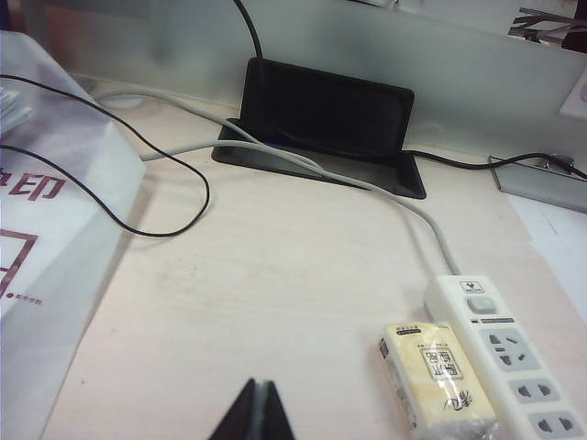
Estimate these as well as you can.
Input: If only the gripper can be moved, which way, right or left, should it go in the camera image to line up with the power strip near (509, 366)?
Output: right
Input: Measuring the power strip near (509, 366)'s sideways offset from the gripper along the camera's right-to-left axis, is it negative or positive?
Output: negative
